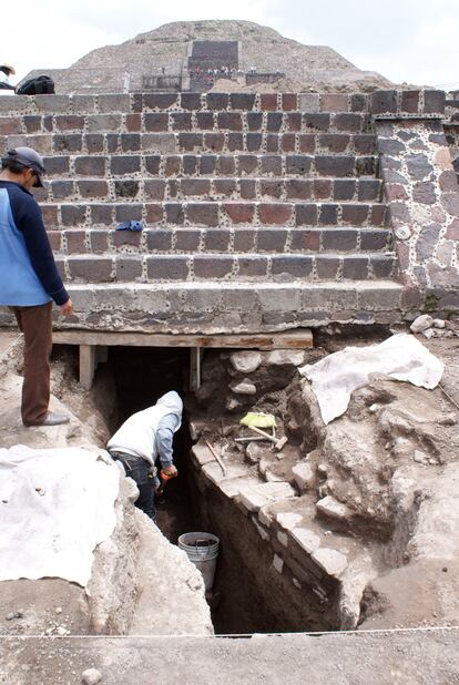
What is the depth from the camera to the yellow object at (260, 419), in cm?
549.2
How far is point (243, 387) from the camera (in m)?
5.582
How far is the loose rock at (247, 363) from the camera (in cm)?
559.8
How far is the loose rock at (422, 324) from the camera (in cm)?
560.2
